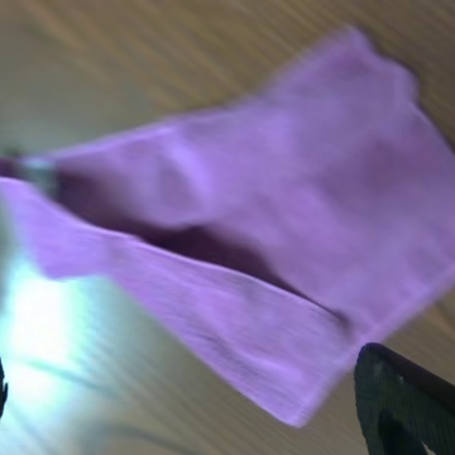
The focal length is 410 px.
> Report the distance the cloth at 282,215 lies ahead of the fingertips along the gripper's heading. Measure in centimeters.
18.4 cm.
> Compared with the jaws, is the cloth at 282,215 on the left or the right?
Right.
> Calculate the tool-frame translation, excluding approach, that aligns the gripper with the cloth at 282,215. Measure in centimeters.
Right: 7.3 cm and down: 3.8 cm.
